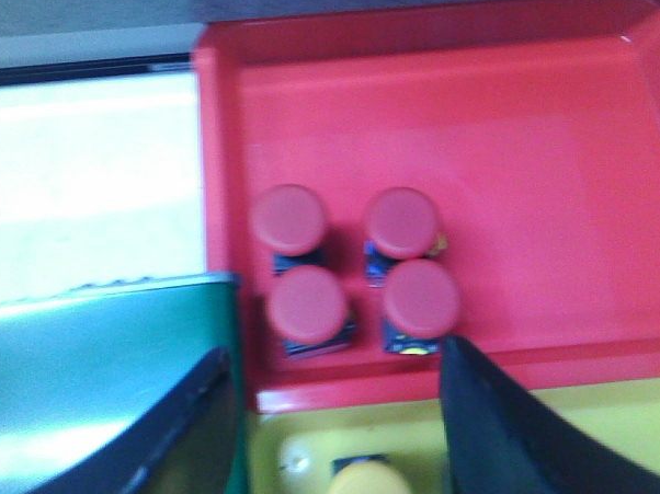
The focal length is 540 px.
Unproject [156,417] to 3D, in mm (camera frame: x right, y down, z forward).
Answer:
(-27, 26, 84)

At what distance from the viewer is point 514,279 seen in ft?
1.100

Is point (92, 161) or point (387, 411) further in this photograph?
point (92, 161)

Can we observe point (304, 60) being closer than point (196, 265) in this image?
No

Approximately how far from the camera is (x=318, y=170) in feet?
1.179

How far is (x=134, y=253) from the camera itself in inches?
13.46

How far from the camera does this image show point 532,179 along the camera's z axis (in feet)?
1.173

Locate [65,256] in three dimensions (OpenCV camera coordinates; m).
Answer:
(-0.166, 0.006, 0.341)

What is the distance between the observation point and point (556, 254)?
341mm

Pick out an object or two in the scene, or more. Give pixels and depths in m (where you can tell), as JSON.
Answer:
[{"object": "red tray", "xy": [531, 138], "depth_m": 0.367}, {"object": "yellow tray", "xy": [599, 434]}]

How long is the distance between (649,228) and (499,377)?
30.9cm

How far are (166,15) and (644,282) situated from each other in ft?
1.091

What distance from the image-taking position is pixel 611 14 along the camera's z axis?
0.367 metres

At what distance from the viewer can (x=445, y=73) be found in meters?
0.384

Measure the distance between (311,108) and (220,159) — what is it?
0.082m

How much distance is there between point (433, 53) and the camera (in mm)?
386

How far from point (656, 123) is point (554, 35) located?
3.62 inches

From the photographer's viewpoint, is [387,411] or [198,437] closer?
[198,437]
